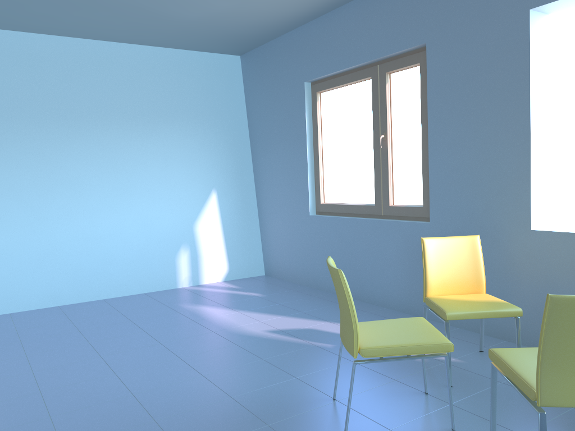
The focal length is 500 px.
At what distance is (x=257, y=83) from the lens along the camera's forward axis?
5435 millimetres

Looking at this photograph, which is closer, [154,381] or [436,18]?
[154,381]

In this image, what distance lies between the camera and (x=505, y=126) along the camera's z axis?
9.90ft

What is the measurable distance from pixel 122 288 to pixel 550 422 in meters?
3.86

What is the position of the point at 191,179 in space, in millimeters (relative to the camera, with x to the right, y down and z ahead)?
(-1009, -382, 5249)

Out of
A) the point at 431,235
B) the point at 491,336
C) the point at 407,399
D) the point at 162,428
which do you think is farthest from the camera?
the point at 431,235

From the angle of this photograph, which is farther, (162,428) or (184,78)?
(184,78)

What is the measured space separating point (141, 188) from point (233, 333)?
83.0 inches

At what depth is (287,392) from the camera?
251 cm

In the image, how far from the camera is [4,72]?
14.4 ft

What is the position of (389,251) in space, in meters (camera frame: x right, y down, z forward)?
(0.81, 0.29, 3.92)

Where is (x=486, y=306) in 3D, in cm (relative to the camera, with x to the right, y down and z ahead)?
(102, 47, 254)

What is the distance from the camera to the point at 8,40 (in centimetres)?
444

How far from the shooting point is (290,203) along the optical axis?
5064mm

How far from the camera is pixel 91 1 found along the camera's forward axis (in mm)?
3836

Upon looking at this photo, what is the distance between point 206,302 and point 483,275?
97.5 inches

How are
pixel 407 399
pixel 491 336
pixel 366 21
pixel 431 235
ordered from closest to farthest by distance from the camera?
pixel 407 399, pixel 491 336, pixel 431 235, pixel 366 21

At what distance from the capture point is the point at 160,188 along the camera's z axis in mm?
5062

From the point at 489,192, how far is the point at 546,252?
50 cm

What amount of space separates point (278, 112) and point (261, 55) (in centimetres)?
70

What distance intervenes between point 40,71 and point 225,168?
78.4 inches

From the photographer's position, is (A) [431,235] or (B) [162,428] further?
(A) [431,235]

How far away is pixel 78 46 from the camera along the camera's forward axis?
476cm
